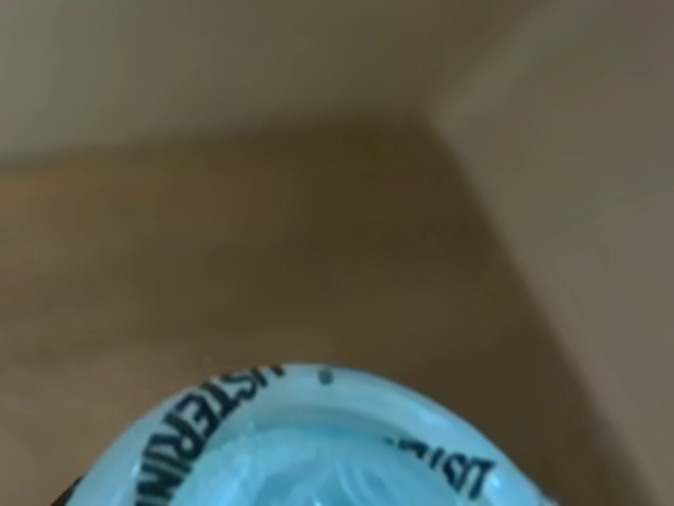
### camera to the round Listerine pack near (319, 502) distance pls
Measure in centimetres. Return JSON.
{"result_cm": 7.6}

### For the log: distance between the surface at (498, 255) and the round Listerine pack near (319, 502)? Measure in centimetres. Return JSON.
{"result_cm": 56.1}

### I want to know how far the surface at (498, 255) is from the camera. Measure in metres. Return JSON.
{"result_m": 0.619}

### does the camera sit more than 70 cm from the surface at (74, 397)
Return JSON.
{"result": false}

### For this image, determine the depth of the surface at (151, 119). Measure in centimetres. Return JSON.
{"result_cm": 43.9}

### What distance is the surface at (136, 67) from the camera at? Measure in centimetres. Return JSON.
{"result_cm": 38.6}

